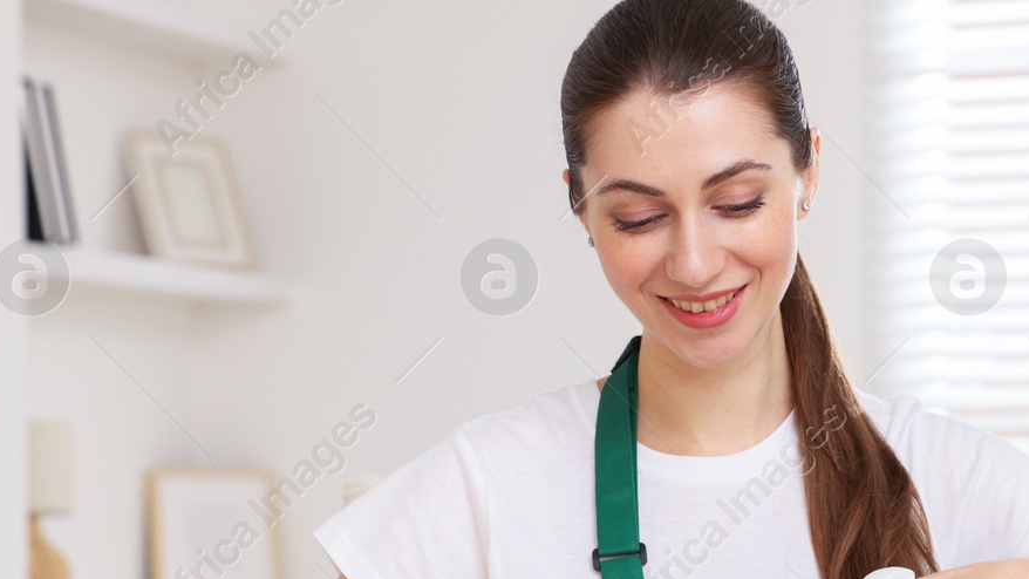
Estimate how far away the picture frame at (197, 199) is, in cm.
337.5
